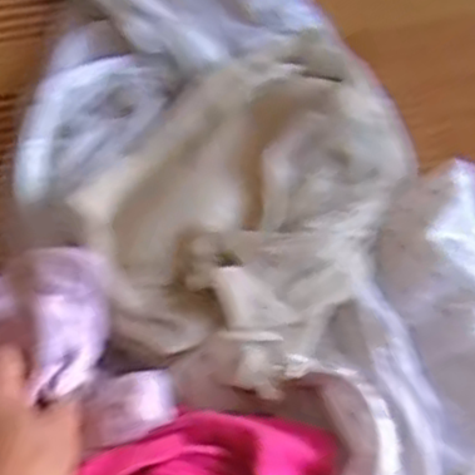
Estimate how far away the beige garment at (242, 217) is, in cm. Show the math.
Edges: (112, 343), (385, 92)
Real span ≈ 22.1 cm
Span in the image = √((385 − 112)² + (343 − 92)²) = 371 px
Focal length ≈ 880 px
Distance = focal length × real span ÷ span in the image = 880 × 22.1 ÷ 371 = 52.4 cm
